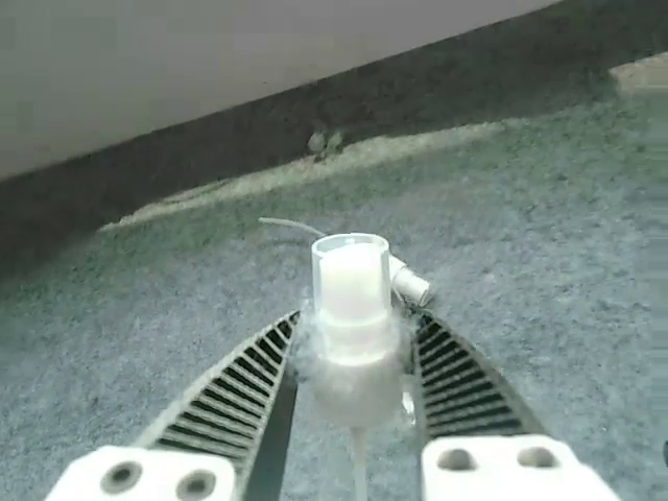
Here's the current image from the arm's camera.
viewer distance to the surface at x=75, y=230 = 17 inches
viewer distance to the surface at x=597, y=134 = 14 inches
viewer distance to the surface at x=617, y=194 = 13 inches
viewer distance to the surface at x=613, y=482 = 10 inches
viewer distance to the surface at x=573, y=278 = 12 inches
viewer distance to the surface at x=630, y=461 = 10 inches
